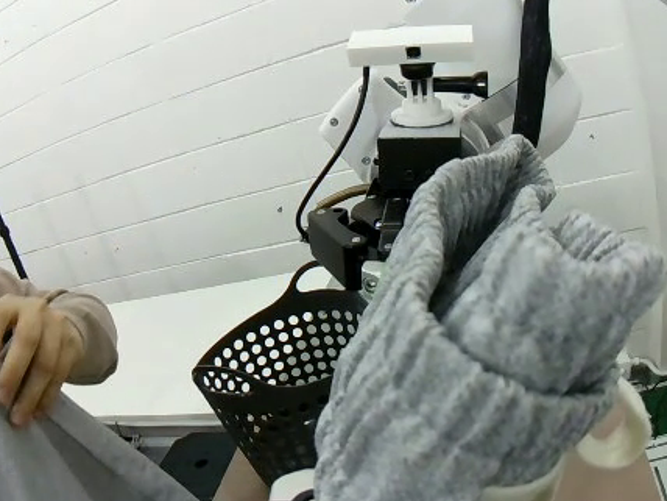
Q: Which has the larger distance to the camera, the spot at (x=248, y=470) or the spot at (x=585, y=125)?
A: the spot at (x=585, y=125)
Q: Find the distance between the spot at (x=628, y=208) and the camera.
A: approximately 1.6 meters
Q: Along the viewing direction, how far away is the spot at (x=296, y=166)?
A: approximately 1.8 meters
Q: Which is nearer to the camera, would you say: the spot at (x=552, y=414) or the spot at (x=611, y=169)?
A: the spot at (x=552, y=414)
Q: Find the real distance, not the image one, between the spot at (x=505, y=454) and the spot at (x=296, y=166).
A: approximately 1.7 meters
